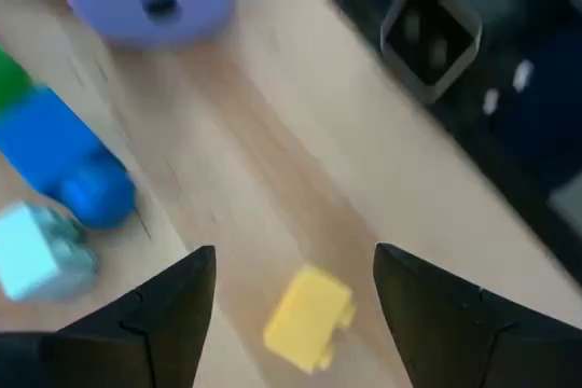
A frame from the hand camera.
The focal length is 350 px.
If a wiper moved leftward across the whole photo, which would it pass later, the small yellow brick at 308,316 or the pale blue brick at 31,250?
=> the pale blue brick
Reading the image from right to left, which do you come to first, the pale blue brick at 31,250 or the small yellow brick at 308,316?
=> the small yellow brick
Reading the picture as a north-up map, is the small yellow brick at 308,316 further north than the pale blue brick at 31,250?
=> no
